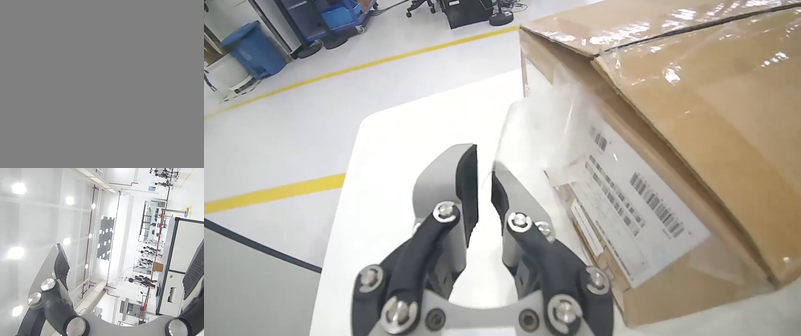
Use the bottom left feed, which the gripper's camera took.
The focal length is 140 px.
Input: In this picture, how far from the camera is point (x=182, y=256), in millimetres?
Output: 829
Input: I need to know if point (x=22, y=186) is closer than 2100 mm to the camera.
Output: Nope
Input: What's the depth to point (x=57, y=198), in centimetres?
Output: 552.2
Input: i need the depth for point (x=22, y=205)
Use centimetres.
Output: 449.3
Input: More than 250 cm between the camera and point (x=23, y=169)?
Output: Yep
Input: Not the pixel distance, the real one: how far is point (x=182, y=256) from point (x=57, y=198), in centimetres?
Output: 561.5
